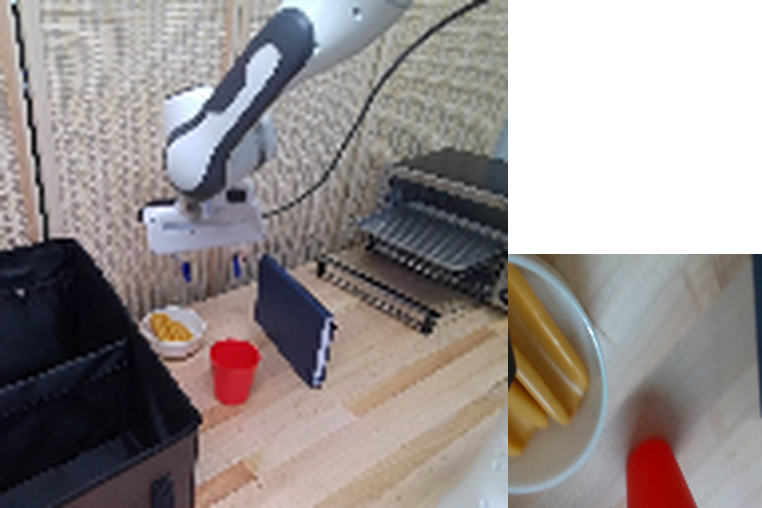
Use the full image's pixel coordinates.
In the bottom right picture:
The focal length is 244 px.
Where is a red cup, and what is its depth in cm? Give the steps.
Position in the image: (661, 477)
Opposite edges: (627, 473), (681, 473)
Span in the image = 681 - 627 = 54 px
Actual span: about 5.0 cm
Distance = focal length * actual span / span in the image = 244 * 5.0 / 54 = 22.6 cm
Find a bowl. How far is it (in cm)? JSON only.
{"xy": [592, 373], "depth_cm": 18.2}
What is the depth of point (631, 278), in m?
0.186
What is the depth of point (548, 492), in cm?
24.9
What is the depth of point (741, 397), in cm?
24.9
